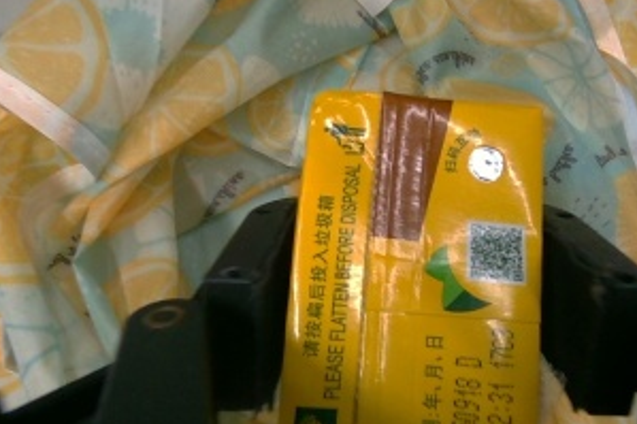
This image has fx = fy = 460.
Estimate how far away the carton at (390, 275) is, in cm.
6.7
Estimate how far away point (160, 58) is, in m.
0.120
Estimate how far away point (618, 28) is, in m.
0.171
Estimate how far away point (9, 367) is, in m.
0.151
